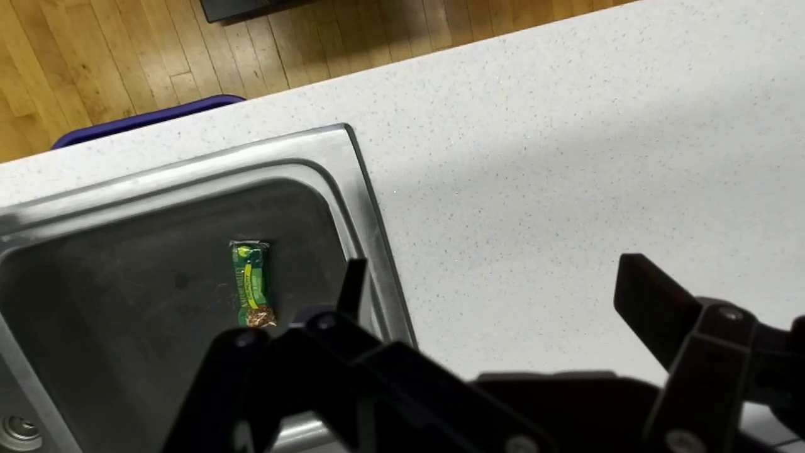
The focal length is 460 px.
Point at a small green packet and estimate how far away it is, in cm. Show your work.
Location: (249, 250)
Opposite edges: (236, 284), (267, 282)
Span in the image = √((267 - 236)² + (284 - 282)²) = 31 px
Actual span ≈ 4.0 cm
Depth = focal length · actual span / span in the image = 460 · 4.0 / 31 = 59.4 cm
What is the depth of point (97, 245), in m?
0.588
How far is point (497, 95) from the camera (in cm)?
46.7
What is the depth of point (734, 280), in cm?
56.6
